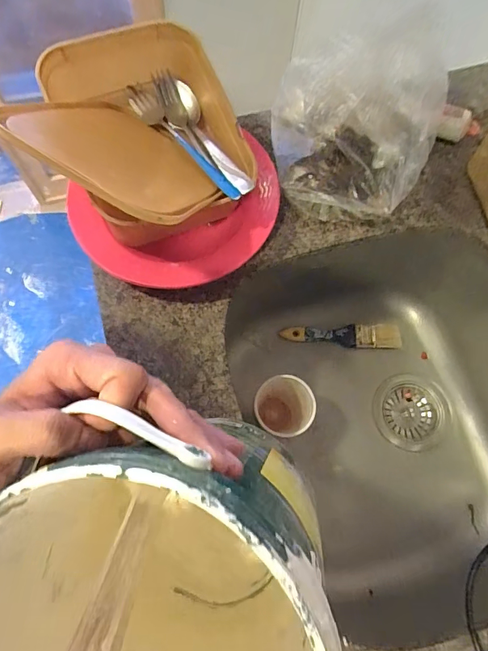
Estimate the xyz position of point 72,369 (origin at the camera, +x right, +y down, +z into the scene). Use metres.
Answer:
(-0.079, 0.020, 0.191)

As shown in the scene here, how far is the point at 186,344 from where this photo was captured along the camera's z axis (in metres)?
0.418

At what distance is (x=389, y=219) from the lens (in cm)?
48.5

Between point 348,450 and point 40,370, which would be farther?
point 348,450

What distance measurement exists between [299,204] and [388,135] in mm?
123

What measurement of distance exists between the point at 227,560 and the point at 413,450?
1.291 feet

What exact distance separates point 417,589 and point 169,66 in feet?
2.237

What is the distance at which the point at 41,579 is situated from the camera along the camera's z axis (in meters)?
0.239

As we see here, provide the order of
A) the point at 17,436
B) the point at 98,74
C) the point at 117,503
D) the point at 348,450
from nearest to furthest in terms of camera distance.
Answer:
the point at 17,436 → the point at 117,503 → the point at 98,74 → the point at 348,450

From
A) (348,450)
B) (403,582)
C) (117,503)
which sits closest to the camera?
(117,503)

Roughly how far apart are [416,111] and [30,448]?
0.465 m

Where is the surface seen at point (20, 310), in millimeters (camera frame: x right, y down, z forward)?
(-762, -50, 1409)

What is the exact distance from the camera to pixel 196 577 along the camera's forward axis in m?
0.330

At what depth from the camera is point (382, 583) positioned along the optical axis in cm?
51.6

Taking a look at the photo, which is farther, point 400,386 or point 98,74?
point 400,386

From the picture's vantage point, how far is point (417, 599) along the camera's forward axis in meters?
0.506

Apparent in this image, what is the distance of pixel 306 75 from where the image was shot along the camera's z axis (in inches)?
17.86

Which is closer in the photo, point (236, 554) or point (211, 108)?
point (236, 554)

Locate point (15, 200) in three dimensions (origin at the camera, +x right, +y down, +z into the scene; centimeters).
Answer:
(-86.2, -47.1, 156.3)

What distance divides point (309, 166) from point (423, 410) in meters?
0.420

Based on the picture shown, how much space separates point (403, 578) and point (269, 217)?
1.549 ft

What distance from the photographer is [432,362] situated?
0.667 meters

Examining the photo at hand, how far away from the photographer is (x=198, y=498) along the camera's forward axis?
14.6 cm
